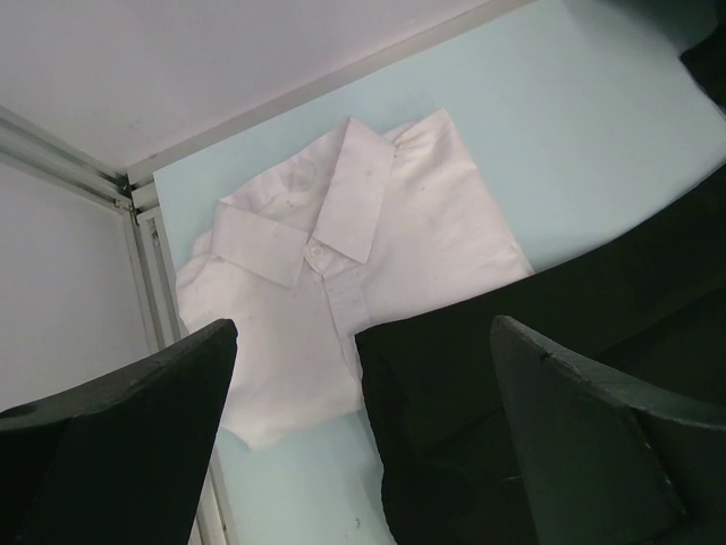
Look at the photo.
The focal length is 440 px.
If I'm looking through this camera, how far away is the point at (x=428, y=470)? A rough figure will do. 13 inches
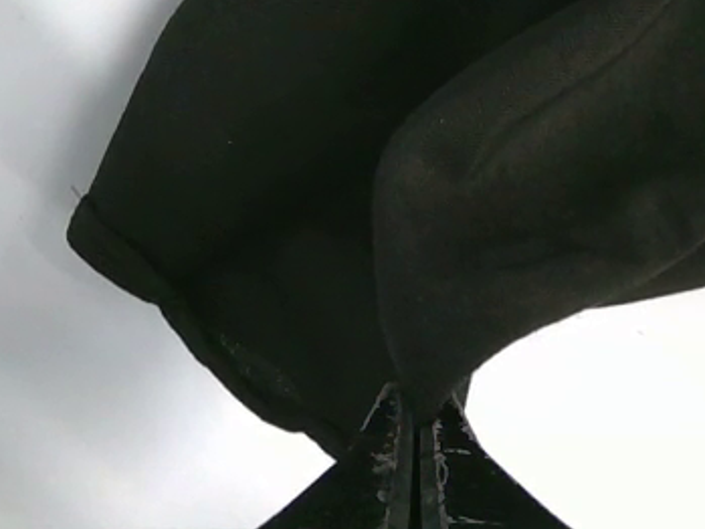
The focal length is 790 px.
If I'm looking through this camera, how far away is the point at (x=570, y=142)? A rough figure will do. 9 inches
